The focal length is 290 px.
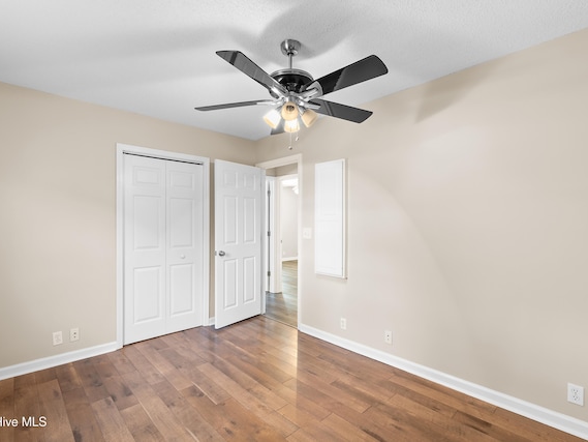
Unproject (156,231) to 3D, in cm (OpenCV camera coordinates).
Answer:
(-161, 12, 327)

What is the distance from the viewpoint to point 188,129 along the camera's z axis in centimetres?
353

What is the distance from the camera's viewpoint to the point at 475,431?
1884 millimetres

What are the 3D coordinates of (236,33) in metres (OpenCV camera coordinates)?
(-0.37, -1.20, 1.81)

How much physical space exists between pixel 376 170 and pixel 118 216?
274 cm

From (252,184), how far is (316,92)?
236 centimetres

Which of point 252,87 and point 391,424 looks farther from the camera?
point 252,87

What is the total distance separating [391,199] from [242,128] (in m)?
2.10

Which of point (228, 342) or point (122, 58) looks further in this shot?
point (228, 342)

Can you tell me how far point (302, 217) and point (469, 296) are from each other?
73.9 inches

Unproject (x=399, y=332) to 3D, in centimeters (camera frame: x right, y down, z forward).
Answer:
(97, 103, 268)

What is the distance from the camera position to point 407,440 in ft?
5.86

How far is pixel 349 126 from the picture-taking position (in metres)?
3.06

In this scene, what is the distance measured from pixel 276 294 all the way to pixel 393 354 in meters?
2.79

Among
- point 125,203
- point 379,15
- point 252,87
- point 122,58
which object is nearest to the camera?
point 379,15

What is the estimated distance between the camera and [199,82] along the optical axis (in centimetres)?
242

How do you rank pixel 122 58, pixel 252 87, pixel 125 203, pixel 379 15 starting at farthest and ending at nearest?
1. pixel 125 203
2. pixel 252 87
3. pixel 122 58
4. pixel 379 15

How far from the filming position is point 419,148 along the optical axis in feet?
8.44

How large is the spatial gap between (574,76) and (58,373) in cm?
455

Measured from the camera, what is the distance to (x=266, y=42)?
192 cm

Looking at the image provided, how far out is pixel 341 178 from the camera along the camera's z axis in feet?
10.2

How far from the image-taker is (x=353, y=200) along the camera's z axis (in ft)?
9.92

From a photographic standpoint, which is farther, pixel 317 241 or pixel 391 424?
pixel 317 241
